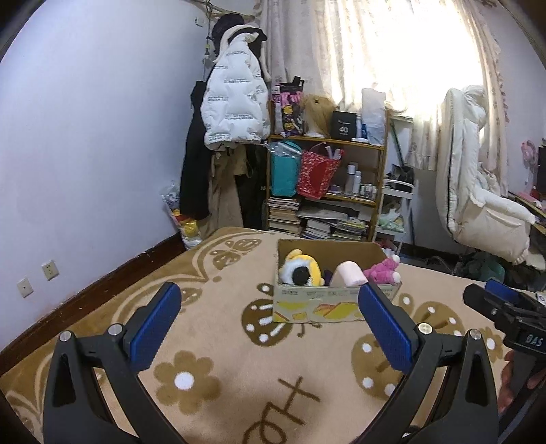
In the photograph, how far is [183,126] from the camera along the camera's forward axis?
4.157ft

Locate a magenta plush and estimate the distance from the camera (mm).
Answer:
[382, 270], 365 mm

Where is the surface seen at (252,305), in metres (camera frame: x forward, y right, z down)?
(0.428, -0.039, 0.177)

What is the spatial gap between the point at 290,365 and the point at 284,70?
4.990 feet

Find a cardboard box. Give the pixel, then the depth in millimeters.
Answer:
(317, 306), 360 millimeters

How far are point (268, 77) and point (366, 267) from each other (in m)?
1.31

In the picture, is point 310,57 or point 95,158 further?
point 310,57

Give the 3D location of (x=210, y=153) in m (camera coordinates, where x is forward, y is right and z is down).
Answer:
(1.141, -0.347, -0.403)

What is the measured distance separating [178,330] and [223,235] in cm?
43.7

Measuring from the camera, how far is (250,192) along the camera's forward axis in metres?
1.42

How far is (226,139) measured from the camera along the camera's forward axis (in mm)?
918

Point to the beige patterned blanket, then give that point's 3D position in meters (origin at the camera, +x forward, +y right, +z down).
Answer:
(218, 328), at (0.366, -0.100, 0.206)

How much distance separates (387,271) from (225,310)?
0.34 m

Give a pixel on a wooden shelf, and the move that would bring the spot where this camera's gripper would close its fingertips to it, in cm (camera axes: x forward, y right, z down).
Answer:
(362, 145), offset (90.3, 50.9, -46.2)

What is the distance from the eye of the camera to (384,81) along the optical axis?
3.073 ft

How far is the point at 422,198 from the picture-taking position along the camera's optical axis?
1.19 metres

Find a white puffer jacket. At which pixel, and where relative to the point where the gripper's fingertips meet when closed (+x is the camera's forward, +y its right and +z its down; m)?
(235, 102), offset (0.770, -0.168, -0.619)

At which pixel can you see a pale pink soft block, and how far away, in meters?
(351, 273), 0.347 meters

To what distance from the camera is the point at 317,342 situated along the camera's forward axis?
1.141 ft

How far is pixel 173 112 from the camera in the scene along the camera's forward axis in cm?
115.7

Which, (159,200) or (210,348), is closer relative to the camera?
(210,348)

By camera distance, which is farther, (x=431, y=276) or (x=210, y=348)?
(x=431, y=276)

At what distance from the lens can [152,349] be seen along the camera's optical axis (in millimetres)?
67
